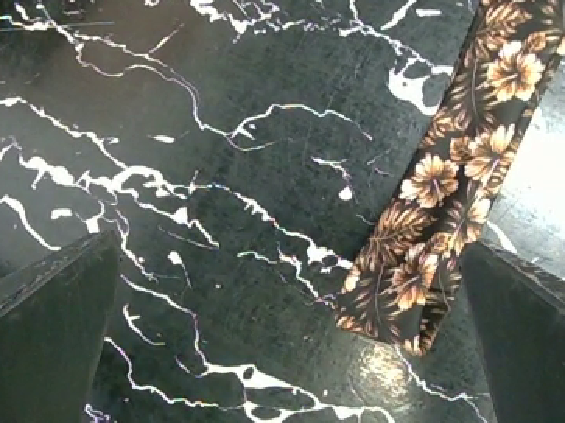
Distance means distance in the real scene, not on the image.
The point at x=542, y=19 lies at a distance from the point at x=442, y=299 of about 13 cm.
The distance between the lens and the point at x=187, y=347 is 30 cm.
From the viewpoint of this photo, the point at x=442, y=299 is 26 cm away.
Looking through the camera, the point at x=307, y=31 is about 28 cm away.
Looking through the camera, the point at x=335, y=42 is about 28 cm away.
